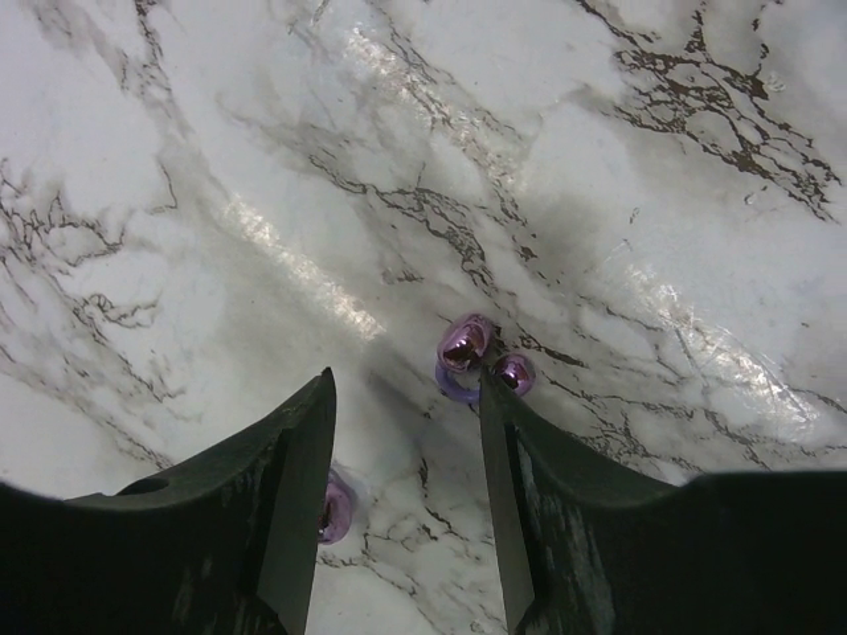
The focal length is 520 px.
Q: Measure the sideways offset of the glossy purple earbud at x=336, y=516 from the jaws. Tell me briefly.
A: Close to 2.3 centimetres to the left.
